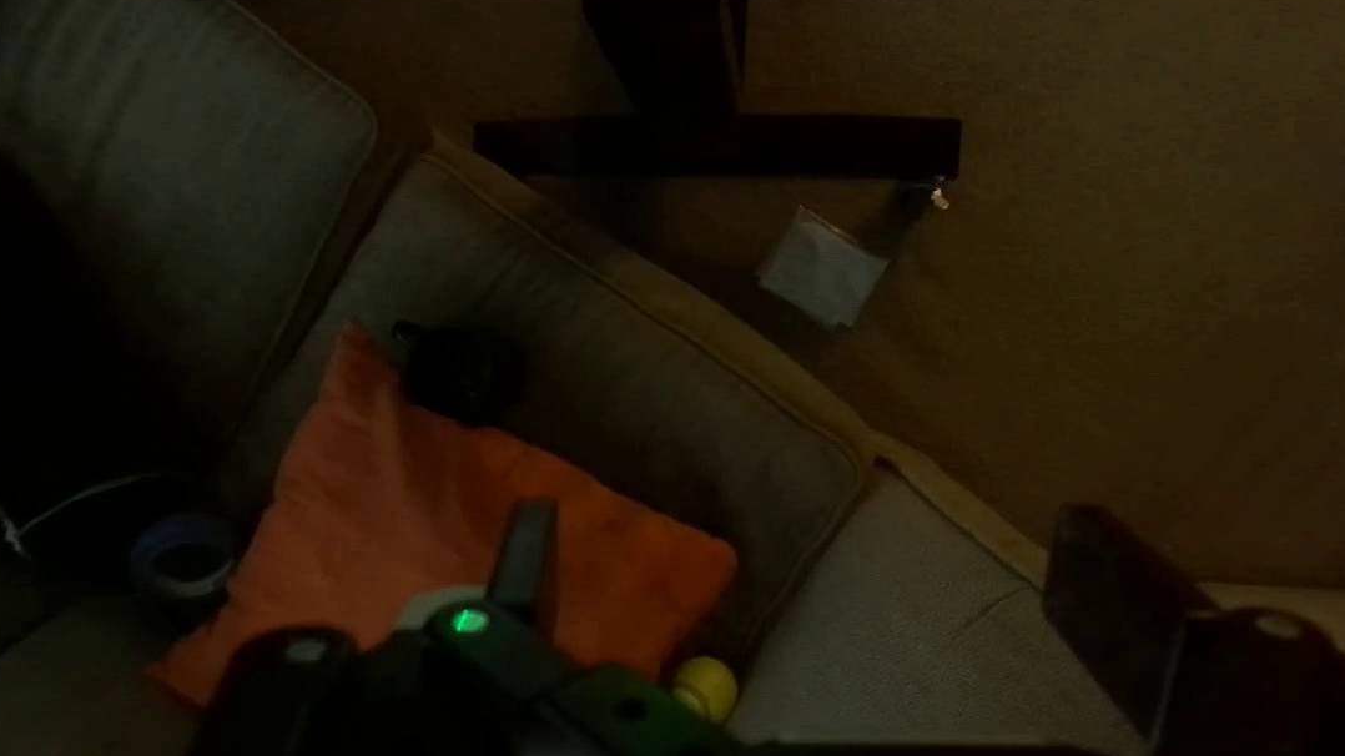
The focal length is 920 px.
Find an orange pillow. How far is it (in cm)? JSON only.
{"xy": [401, 483], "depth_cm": 76.0}
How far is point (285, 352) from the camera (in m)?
0.946
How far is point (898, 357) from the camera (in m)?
1.270
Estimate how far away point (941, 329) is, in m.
1.259
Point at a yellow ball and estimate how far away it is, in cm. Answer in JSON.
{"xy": [705, 683], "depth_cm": 83.8}
